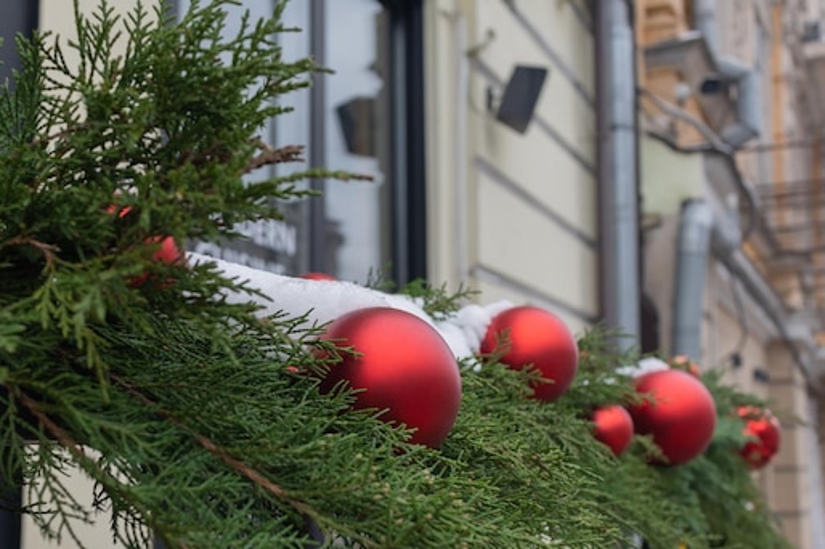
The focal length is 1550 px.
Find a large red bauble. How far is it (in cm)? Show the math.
Location: (398, 370)
Edge pixels: (341, 317), (453, 422)
Span in pixels = sqrt((453 - 341)^2 + (422 - 317)^2) = 154 px
Actual span: about 10.7 cm
Depth = focal length * actual span / span in pixels = 1550 * 10.7 / 154 = 107.7 cm
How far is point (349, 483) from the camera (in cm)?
92.0
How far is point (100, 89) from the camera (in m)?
0.921
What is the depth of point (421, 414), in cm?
106.0
